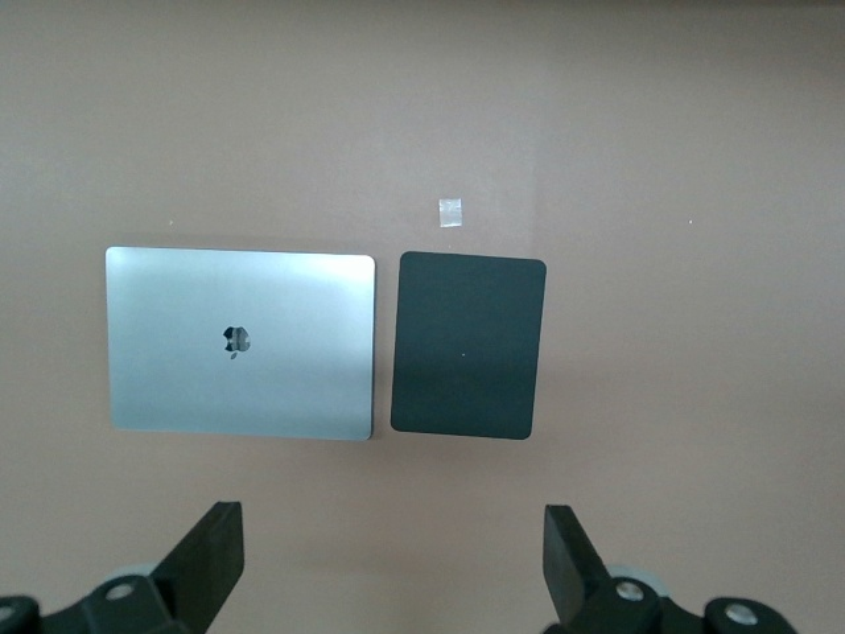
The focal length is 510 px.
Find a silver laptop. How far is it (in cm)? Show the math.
Pixel: (233, 342)
Endpoints: (108, 338), (372, 348)
Apparent span = sqrt((372 - 108)^2 + (348 - 338)^2) = 264 px
Real span ≈ 30.0 cm
Distance from the camera = focal length * real span / apparent span = 510 * 30.0 / 264 = 58.0 cm
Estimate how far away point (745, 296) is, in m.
0.564
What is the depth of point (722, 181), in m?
0.550
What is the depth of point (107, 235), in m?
0.570
